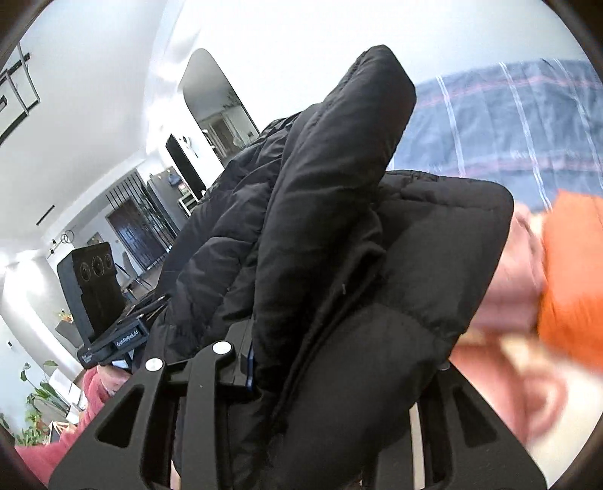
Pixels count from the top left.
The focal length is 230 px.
Who's farther from the camera here, point <488, 303> or point <446, 80>?
A: point <446, 80> B: point <488, 303>
=> A
does point <116, 199> sit further than 200 cm away from the lens
A: No B: Yes
=> B
How far does the camera sit from point <149, 208>?
A: 1183 cm B: 684 cm C: 396 cm
=> C
What's the distance from my viewpoint to point <270, 104>?
A: 150 cm B: 87 cm
=> A
From this vantage point, how far off is point <253, 63>?
A: 221 cm B: 370 cm C: 620 cm D: 132 cm
=> D
